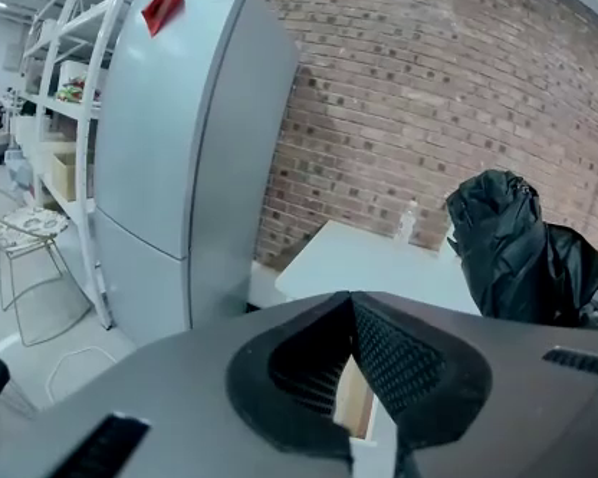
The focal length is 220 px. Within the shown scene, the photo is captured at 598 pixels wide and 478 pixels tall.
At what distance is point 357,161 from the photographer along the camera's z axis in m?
0.923

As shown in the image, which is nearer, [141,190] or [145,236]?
[141,190]

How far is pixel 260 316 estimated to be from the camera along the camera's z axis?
0.095 meters

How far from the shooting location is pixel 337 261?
0.728 meters

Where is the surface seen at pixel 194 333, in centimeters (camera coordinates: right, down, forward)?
(-3.9, 3.6, 8.1)

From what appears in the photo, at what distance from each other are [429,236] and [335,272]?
585 millimetres

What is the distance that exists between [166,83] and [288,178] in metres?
0.687

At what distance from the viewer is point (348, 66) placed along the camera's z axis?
2.538 feet

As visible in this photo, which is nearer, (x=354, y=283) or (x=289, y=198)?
(x=354, y=283)

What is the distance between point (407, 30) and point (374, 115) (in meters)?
0.464

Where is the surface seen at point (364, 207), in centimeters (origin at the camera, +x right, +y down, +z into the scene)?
(30.8, -14.5, 98.9)

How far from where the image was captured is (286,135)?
3.235 ft

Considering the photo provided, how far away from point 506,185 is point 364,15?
1.140 meters

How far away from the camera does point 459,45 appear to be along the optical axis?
557 millimetres

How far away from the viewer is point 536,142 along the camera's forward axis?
586mm

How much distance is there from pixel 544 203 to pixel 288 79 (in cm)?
142.2

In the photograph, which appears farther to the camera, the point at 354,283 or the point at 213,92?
the point at 354,283

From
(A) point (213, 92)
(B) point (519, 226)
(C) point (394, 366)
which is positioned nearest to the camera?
(C) point (394, 366)

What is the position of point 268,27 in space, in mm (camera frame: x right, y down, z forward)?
(-136, -656, 498)

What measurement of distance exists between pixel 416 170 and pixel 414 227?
27.9 centimetres

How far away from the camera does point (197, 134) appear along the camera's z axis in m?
0.500

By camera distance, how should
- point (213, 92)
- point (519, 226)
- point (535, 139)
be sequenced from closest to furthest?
point (519, 226) → point (213, 92) → point (535, 139)

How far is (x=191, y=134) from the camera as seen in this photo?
483 mm
